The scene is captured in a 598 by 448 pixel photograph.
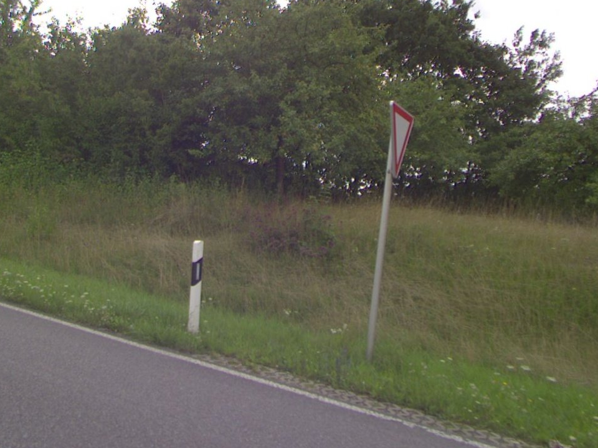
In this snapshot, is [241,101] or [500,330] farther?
[241,101]

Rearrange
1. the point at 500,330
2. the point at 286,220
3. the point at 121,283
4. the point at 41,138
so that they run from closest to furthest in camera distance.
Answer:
the point at 500,330 → the point at 121,283 → the point at 286,220 → the point at 41,138

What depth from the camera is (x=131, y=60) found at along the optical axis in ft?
54.8

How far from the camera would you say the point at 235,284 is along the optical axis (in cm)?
1046

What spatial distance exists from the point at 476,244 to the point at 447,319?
3.06m

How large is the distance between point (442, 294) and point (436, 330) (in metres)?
1.30

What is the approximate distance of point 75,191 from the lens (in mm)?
15354

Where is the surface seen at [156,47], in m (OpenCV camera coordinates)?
(-4.48, -5.32, 18.63)

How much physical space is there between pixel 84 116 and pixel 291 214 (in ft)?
30.0

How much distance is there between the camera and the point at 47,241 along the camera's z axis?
12.4 m

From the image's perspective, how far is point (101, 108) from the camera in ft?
54.6

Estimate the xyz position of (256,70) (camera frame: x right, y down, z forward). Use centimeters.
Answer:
(-114, -387, 1592)

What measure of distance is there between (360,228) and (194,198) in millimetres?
3686

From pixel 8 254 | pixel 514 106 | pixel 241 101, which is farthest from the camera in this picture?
pixel 514 106

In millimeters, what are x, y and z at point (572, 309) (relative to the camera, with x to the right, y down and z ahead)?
(4302, 1300, 10526)

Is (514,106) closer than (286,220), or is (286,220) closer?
(286,220)

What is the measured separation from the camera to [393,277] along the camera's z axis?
1096 cm

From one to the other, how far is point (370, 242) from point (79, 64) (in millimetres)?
10448

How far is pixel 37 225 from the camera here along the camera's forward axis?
12391 mm

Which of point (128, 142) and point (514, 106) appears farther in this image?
point (514, 106)

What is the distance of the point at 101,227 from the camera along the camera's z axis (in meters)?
13.5

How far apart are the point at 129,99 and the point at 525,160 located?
40.4 ft

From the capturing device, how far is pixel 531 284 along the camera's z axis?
36.2ft
